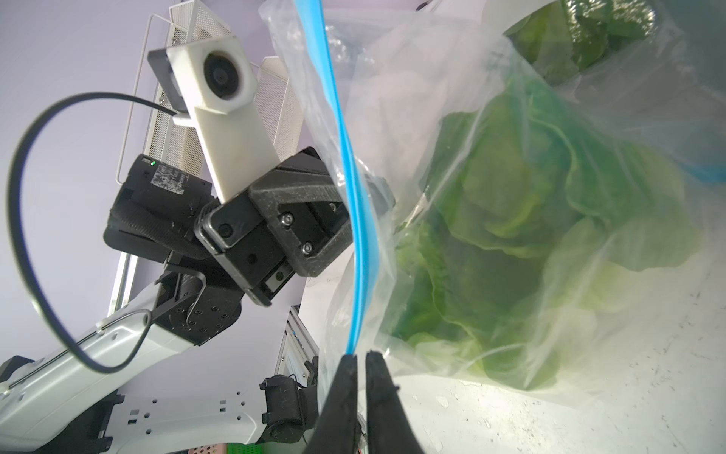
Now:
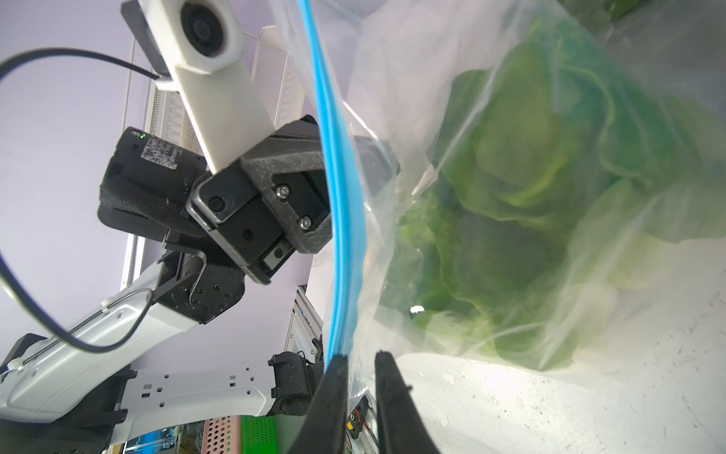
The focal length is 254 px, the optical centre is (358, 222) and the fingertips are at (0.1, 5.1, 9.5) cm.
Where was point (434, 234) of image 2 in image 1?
[426, 260]
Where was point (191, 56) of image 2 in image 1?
[210, 100]
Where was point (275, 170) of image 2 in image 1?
[281, 200]
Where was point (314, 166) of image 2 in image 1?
[317, 198]
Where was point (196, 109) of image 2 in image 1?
[210, 143]
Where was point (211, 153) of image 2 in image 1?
[221, 183]
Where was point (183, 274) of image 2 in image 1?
[181, 295]
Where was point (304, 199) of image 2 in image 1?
[306, 226]
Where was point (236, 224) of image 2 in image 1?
[242, 248]
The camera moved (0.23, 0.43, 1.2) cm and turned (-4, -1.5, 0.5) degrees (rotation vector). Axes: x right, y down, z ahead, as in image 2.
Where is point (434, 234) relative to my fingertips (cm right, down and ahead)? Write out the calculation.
In image 1: (426, 260)
Lens distortion: small
Without the rotation = (426, 260) rotated by (4, 1.5, -0.5) degrees = (433, 242)
Disparity in y = 242 − 234 = 8 px, too small to triangulate
Depth ≈ 13.4 cm
Right of the camera = (x − centre x) × depth ÷ focal length = (434 − 358) × 13.4 ÷ 254 = 4.0 cm
Down from the camera = (y − centre y) × depth ÷ focal length = (234 − 222) × 13.4 ÷ 254 = 0.6 cm
Offset = (right, down, depth) − fingertips = (4.0, 0.6, 13.4) − (0.1, 5.1, 9.5) = (3.9, -4.5, 3.9) cm
If I closed now, would that point be between the fingertips? no
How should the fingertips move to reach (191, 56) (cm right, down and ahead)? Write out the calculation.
In image 1: (210, 100)
Lens distortion: small
Without the rotation = (210, 100) rotated by (4, 1.5, -0.5) degrees = (212, 81)
Disparity in y = 81 − 56 = 25 px
Pixels from centre = 81 − 222 = -141 px
Depth = (focal length × move down − pixels from centre × move ahead) ÷ disparity = (254 × 0.43 − (-141) × 1.2) ÷ 25 = (109.22 − (-169.2)) ÷ 25 = 278.42 ÷ 25 = 11.1 cm
Right of the camera ≈ -7.3 cm
Down from the camera ≈ -6.7 cm
Offset = (right, down, depth) − fingertips = (-7.3, -6.7, 11.1) − (0.1, 5.1, 9.5) = (-7.4, -11.8, 1.6) cm
If I closed now, would that point be between the fingertips? no
